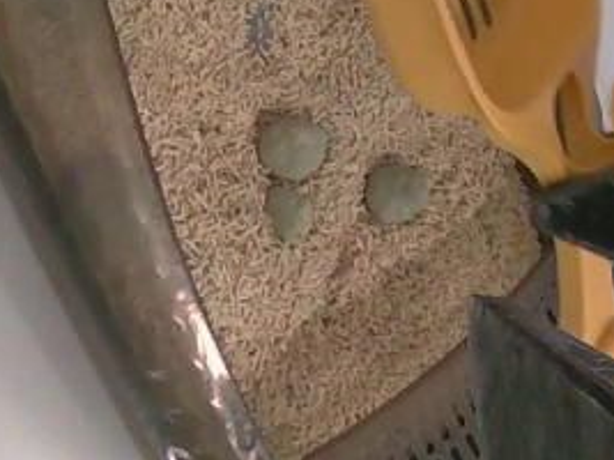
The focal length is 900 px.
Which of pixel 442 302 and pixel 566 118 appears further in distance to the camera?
pixel 442 302

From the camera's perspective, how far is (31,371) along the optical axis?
0.342 meters

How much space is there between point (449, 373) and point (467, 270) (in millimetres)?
72

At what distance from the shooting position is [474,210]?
17.71 inches

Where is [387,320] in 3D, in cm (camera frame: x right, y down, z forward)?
(3.6, 4.2, 42.4)

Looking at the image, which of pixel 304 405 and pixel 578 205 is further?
pixel 304 405

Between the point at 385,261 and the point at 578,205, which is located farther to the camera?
the point at 385,261

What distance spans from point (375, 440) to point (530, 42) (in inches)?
6.68

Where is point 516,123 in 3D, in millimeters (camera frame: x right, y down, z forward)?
(55, -28, 244)

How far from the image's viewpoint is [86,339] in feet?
0.985

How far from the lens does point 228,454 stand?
0.302 metres

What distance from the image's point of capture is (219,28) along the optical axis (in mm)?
378

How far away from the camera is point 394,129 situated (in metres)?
0.435

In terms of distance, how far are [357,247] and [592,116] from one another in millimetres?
167

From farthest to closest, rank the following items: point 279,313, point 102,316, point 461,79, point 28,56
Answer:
1. point 279,313
2. point 102,316
3. point 28,56
4. point 461,79

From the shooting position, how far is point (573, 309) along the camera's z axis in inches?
11.77

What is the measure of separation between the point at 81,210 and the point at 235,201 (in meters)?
0.106

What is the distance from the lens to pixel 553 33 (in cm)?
27.6

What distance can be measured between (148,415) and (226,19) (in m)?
0.173

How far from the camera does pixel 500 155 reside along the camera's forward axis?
1.507 ft

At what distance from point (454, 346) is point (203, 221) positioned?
14.7 cm

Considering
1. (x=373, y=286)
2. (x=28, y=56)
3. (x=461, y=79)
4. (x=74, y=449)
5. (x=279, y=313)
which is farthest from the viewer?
(x=373, y=286)

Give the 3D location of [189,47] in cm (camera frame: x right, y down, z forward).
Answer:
(-4.9, -7.6, 36.6)
